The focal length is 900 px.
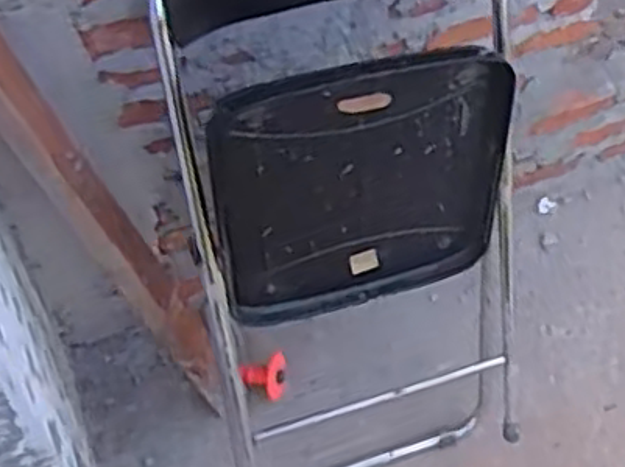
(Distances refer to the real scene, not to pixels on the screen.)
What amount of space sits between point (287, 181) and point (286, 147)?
0.06 meters

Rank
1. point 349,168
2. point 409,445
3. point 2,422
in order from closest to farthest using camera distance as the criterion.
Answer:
point 2,422 → point 349,168 → point 409,445

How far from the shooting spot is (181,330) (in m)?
1.32

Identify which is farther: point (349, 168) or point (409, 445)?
point (409, 445)

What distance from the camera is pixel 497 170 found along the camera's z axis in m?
1.16

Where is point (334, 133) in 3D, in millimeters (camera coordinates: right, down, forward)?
(26, -117, 1043)

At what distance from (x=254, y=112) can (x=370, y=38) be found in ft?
1.12

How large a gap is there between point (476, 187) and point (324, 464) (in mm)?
550

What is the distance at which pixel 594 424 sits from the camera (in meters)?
1.54

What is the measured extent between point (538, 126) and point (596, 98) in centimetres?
12.1

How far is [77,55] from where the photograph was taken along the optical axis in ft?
3.53

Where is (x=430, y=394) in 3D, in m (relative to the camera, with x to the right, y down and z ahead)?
(0.201, 0.271, 1.511)

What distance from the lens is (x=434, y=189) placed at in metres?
1.17

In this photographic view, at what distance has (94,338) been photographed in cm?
152.9

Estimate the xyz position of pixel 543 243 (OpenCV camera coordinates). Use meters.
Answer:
(0.454, 0.020, 1.730)

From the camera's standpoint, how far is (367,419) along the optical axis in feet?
4.86

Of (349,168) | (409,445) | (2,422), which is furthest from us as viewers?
(409,445)

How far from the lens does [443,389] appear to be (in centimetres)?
150.9

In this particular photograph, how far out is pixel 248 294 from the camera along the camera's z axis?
3.863ft

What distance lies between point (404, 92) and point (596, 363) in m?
0.82

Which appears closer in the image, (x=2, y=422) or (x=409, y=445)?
(x=2, y=422)

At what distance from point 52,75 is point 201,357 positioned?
1.591ft
